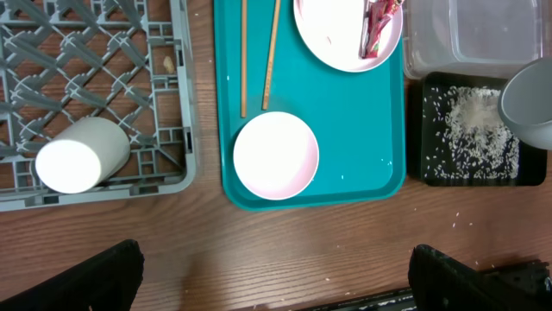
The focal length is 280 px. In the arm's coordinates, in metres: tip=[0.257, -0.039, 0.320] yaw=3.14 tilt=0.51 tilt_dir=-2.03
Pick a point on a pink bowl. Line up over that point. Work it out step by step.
Pink bowl: pixel (277, 155)
Going straight down, the gripper lands at: (223, 178)
Offset right in the image ≈ 0.078 m
Offset up in the image ≈ 0.032 m
Image right, in the arm's axes = (cos(yaw), sin(yaw)) = (cos(3.14), sin(3.14)) = (-1.000, 0.002)
Image up, in the arm's axes = (-sin(yaw), cos(yaw)) = (-0.002, -1.000)
Move = offset right · image right + offset up · image up = 0.078 · (-1.000, 0.002) + 0.032 · (-0.002, -1.000) = (-0.078, -0.032) m
New position = tip + move = (0.257, -0.039) + (-0.078, -0.032) = (0.179, -0.071) m
Length of the move = √((-0.078)² + (-0.032)²) = 0.084 m
Lined up already (within 0.02 m)? 0.084 ≥ 0.02, so no
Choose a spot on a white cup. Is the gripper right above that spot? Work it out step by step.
White cup: pixel (87, 152)
Going straight down, the gripper lands at: (223, 178)
Offset right in the image ≈ -0.136 m
Offset up in the image ≈ 0.035 m
Image right, in the arm's axes = (cos(yaw), sin(yaw)) = (cos(3.14), sin(3.14)) = (-1.000, 0.002)
Image up, in the arm's axes = (-sin(yaw), cos(yaw)) = (-0.002, -1.000)
Move = offset right · image right + offset up · image up = -0.136 · (-1.000, 0.002) + 0.035 · (-0.002, -1.000) = (0.136, -0.035) m
New position = tip + move = (0.257, -0.039) + (0.136, -0.035) = (0.393, -0.074) m
Length of the move = √(0.136² + (-0.035)²) = 0.140 m
Lined up (within 0.02 m)? 0.140 ≥ 0.02, so no
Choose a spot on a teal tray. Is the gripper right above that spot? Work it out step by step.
Teal tray: pixel (348, 104)
Going straight down, the gripper lands at: (223, 178)
Offset right in the image ≈ 0.199 m
Offset up in the image ≈ 0.117 m
Image right, in the arm's axes = (cos(yaw), sin(yaw)) = (cos(3.14), sin(3.14)) = (-1.000, 0.002)
Image up, in the arm's axes = (-sin(yaw), cos(yaw)) = (-0.002, -1.000)
Move = offset right · image right + offset up · image up = 0.199 · (-1.000, 0.002) + 0.117 · (-0.002, -1.000) = (-0.199, -0.117) m
New position = tip + move = (0.257, -0.039) + (-0.199, -0.117) = (0.058, -0.156) m
Length of the move = √((-0.199)² + (-0.117)²) = 0.231 m
Lined up (within 0.02 m)? 0.231 ≥ 0.02, so no
